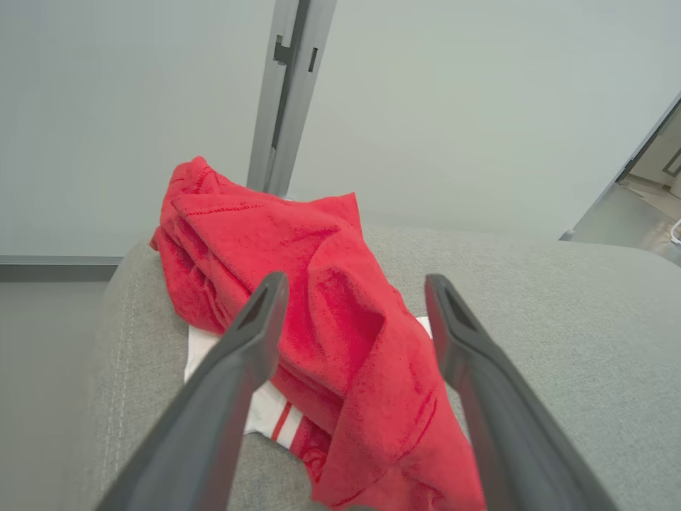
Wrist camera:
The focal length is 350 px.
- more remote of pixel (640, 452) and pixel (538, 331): pixel (538, 331)
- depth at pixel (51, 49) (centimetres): 42.7
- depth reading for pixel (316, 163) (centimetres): 65.9
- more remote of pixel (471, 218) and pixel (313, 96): pixel (471, 218)
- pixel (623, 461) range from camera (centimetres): 25.8
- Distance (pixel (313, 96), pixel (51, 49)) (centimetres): 35.6
